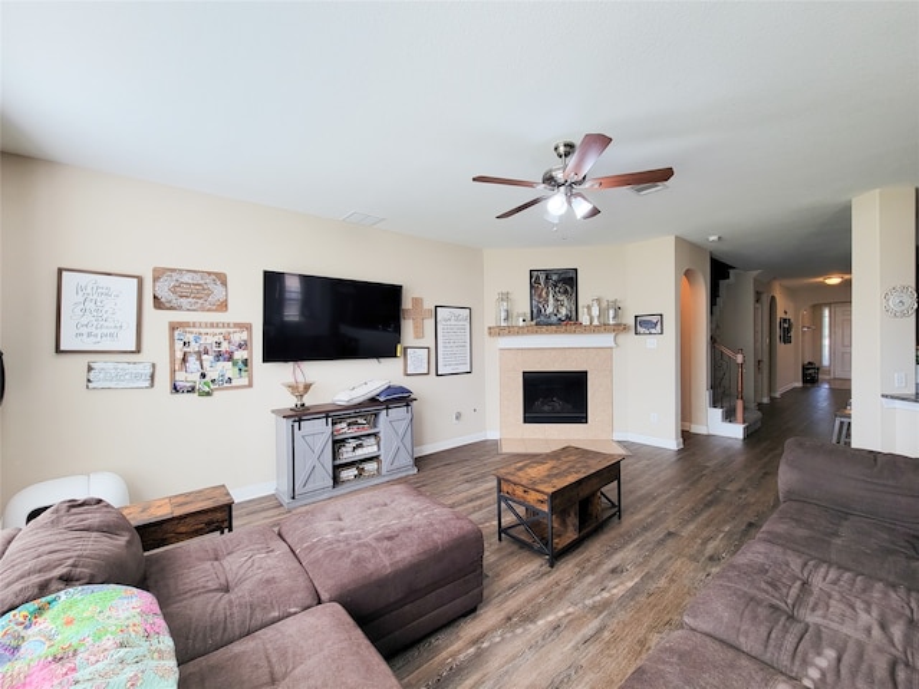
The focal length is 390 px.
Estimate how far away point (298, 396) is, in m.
3.518
